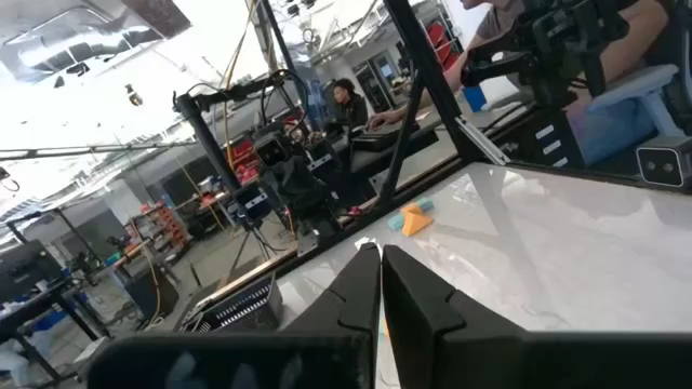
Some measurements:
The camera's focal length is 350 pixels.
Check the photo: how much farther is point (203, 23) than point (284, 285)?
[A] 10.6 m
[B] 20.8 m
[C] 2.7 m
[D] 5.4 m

C

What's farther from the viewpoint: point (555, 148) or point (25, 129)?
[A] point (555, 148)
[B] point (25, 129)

B

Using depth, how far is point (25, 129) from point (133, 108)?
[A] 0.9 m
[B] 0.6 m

A

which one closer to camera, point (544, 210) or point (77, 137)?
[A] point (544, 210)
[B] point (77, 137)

A

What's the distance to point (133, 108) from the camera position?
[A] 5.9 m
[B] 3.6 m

B

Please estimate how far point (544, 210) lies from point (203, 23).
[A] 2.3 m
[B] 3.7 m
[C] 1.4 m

B

